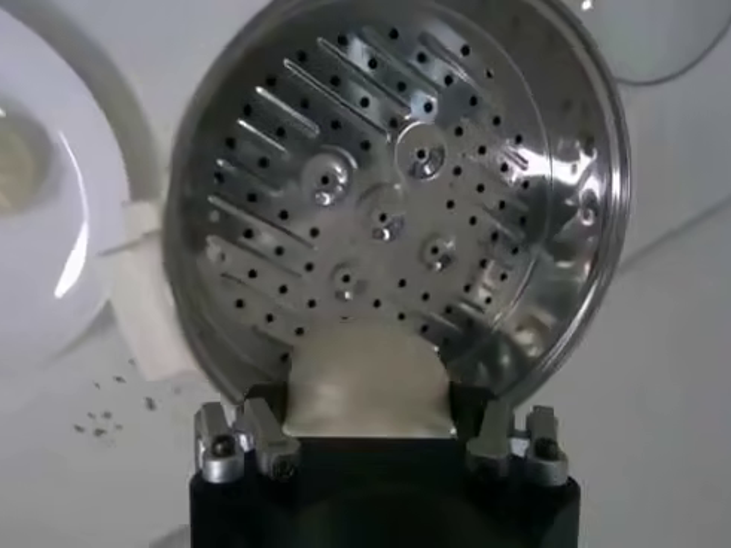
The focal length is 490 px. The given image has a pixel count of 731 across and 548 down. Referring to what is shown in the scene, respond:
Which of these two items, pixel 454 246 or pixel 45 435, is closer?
pixel 454 246

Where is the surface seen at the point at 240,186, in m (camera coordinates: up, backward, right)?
(0.057, -0.315, -0.082)

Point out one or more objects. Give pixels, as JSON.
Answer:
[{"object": "bun", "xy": [368, 386]}]

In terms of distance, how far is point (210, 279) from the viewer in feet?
1.073

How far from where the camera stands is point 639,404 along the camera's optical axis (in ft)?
1.787

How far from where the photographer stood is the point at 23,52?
1.142 feet

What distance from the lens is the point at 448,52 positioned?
334mm

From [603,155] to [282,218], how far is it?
0.724 ft

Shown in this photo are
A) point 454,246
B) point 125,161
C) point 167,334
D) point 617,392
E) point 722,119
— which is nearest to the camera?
point 167,334

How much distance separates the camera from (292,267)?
342 mm

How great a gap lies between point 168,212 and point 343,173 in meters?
0.128

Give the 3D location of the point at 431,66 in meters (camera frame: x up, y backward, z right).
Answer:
(0.141, -0.333, 0.044)

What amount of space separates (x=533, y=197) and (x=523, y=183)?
0.047 feet

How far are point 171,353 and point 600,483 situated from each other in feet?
1.637

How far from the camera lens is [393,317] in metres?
0.379

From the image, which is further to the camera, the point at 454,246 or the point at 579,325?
the point at 454,246

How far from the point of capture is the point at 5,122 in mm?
368

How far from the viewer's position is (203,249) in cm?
32.0
